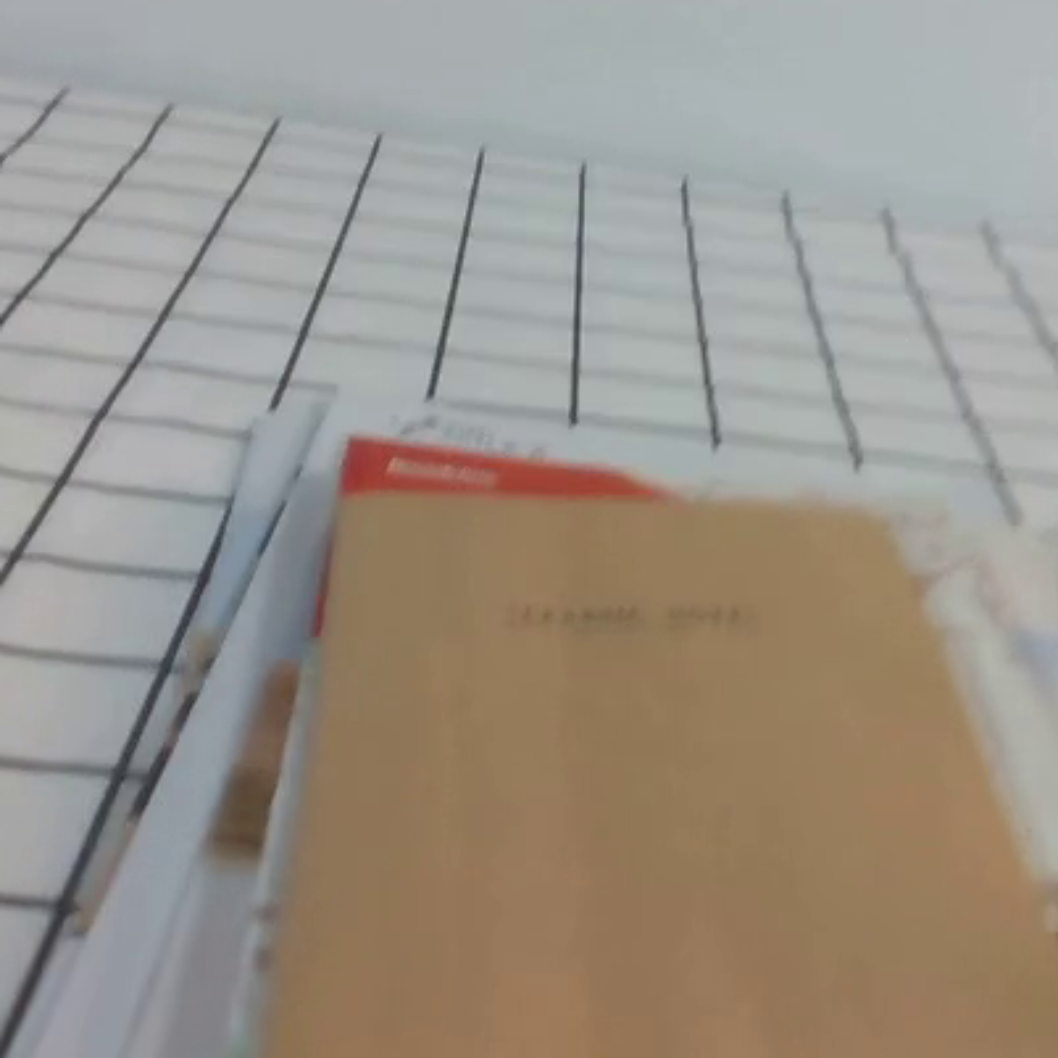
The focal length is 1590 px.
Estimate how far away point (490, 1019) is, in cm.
26.2
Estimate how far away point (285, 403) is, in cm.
50.3
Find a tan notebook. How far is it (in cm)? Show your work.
Location: (654, 830)
Edge pixels: (303, 797), (993, 797)
Span in pixels = 993 - 303 = 690 px
True span ≈ 13.8 cm
Distance = focal length × true span / span in pixels = 1590 × 13.8 / 690 = 31.8 cm
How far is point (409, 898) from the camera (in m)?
0.282
